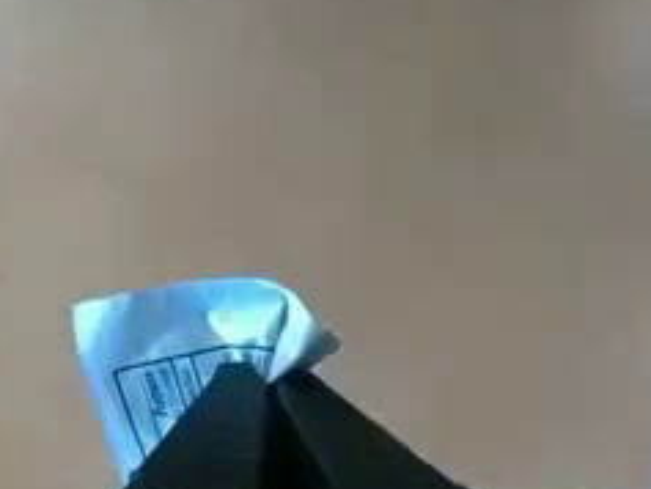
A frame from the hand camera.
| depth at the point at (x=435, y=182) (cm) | 21.8 |
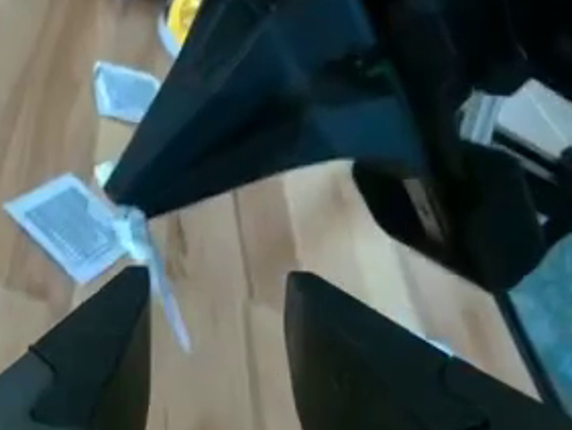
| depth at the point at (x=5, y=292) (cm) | 25.3 |
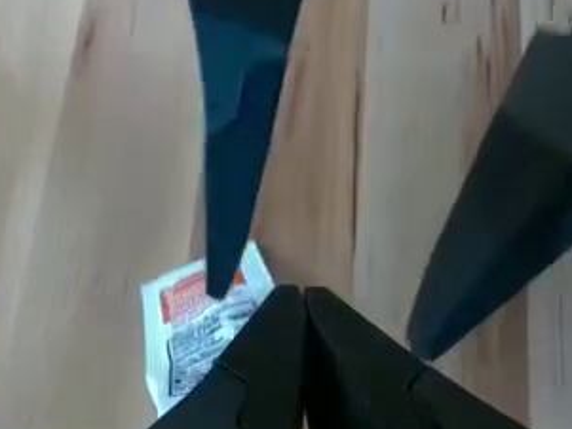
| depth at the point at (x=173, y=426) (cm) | 6.0 |
